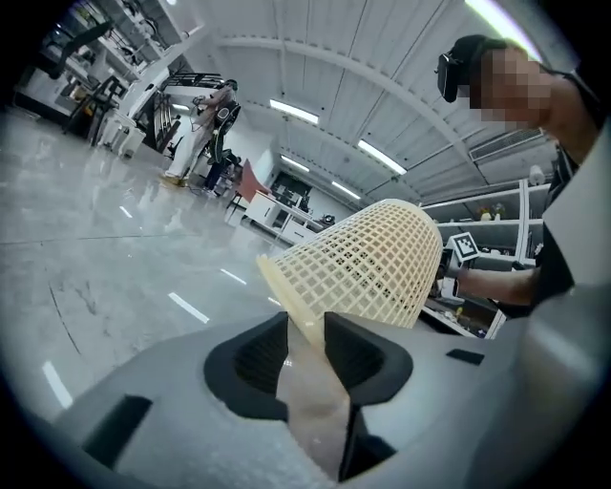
Of the two, the spot at (323, 196) and the spot at (256, 182), the farther is the spot at (323, 196).
The real-world distance between the spot at (256, 182) and the spot at (393, 187) is approximately 4.06 m.
The image puts the spot at (218, 215) at a depth of 1.15 m.
